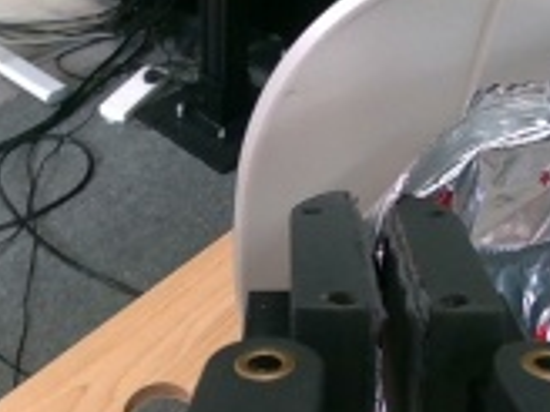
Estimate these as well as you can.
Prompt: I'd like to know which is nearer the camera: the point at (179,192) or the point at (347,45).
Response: point at (347,45)

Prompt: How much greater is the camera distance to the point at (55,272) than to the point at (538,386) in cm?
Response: 129.6

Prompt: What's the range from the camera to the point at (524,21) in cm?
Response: 14.5

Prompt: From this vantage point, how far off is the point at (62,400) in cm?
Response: 47.4

